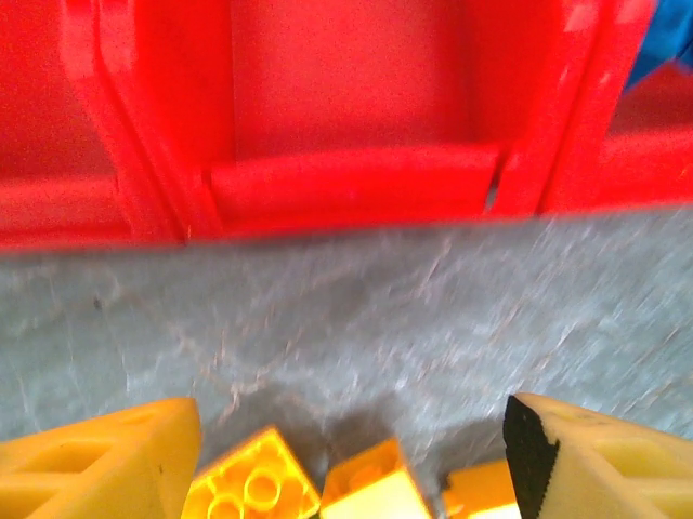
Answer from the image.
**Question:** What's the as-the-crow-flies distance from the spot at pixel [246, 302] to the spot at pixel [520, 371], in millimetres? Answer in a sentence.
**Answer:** Going straight from the spot at pixel [246, 302] to the spot at pixel [520, 371] covers 115 mm.

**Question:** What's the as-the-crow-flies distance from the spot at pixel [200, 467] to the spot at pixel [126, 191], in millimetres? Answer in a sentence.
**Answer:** Going straight from the spot at pixel [200, 467] to the spot at pixel [126, 191] covers 115 mm.

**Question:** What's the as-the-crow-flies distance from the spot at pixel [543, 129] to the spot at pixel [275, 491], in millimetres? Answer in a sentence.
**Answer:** Going straight from the spot at pixel [543, 129] to the spot at pixel [275, 491] covers 147 mm.

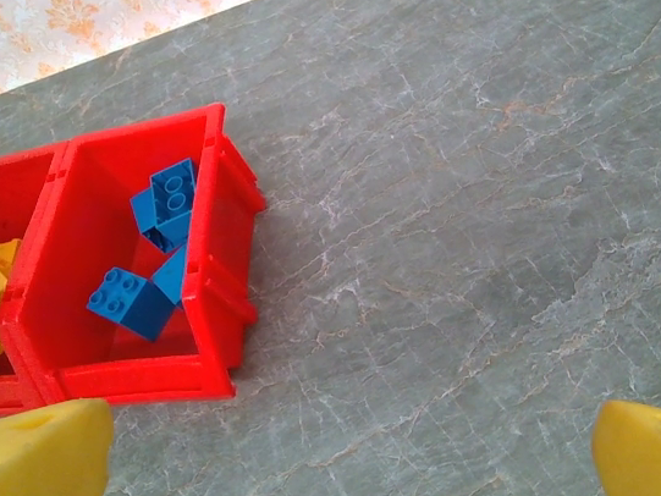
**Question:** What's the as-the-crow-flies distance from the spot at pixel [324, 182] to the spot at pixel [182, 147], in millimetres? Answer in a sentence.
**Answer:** Going straight from the spot at pixel [324, 182] to the spot at pixel [182, 147] covers 103 mm.

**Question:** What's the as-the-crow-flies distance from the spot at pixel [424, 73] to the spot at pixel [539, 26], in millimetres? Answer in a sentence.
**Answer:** Going straight from the spot at pixel [424, 73] to the spot at pixel [539, 26] covers 100 mm.

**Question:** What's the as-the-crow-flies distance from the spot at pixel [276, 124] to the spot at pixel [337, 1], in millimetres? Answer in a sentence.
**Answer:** Going straight from the spot at pixel [276, 124] to the spot at pixel [337, 1] covers 160 mm.

